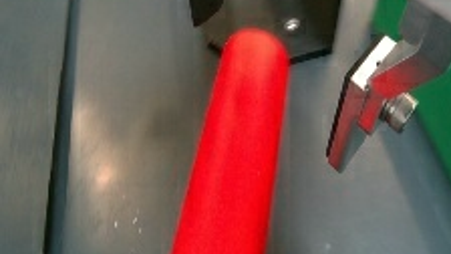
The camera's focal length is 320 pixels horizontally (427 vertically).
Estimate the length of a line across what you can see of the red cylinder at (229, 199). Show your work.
Actual size ≈ 4.4 cm
Edges: (188, 189), (268, 209)
Size in the image = √((268 − 188)² + (209 − 189)²) = 82 px
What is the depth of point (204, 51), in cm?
27.5
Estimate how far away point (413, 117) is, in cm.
23.7
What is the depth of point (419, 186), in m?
0.212
